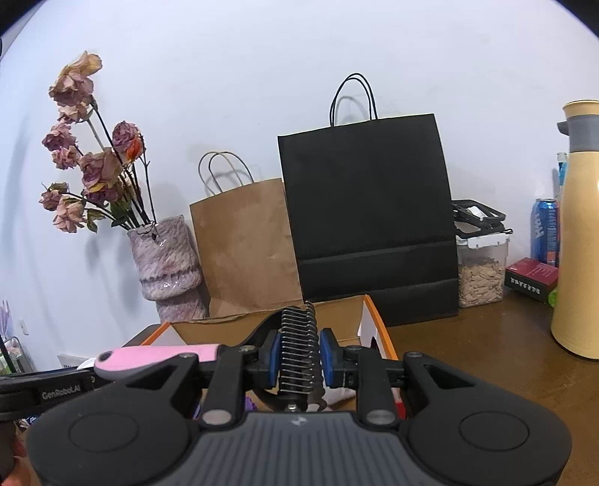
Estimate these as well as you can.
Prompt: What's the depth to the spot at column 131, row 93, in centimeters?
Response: ~50 centimetres.

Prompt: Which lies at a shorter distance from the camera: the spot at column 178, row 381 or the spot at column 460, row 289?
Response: The spot at column 178, row 381.

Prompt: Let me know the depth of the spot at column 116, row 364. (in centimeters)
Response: ~14 centimetres.

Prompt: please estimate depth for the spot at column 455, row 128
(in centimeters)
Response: ~43 centimetres.

